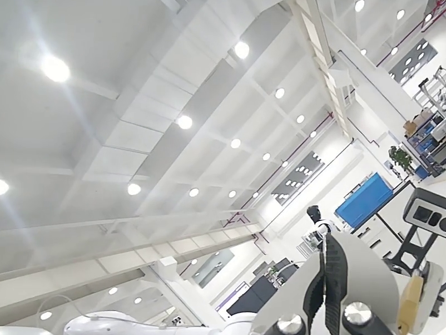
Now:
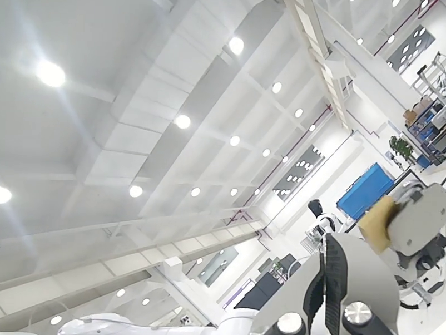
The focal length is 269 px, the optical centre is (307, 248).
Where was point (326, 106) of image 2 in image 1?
[328, 113]
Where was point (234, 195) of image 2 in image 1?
[232, 197]
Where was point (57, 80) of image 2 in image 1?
[61, 75]
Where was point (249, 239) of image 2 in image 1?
[245, 241]
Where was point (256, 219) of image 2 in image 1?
[253, 222]
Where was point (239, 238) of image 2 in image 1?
[236, 240]
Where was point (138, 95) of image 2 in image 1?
[142, 94]
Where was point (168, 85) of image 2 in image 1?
[173, 86]
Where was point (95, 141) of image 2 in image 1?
[96, 137]
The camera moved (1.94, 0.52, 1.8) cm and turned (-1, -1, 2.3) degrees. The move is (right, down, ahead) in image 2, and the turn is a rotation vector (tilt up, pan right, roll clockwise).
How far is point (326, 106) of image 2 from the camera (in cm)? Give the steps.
Match in image 1: (328, 113)
Lens distortion: small
With the camera's turn undone = (328, 113) rotated by (1, 1, -2.3) degrees = (327, 106)
Shift in x = 327 - 326 = 1 px, too small to triangulate
Depth by eye ~ 638.4 cm
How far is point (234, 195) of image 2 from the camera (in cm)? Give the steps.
Match in image 1: (232, 197)
Lens distortion: small
With the camera's turn undone = (232, 197) rotated by (1, 1, -2.3) degrees = (235, 195)
Shift in x = 235 - 234 = 1 px, too small to triangulate
Depth by eye ~ 671.2 cm
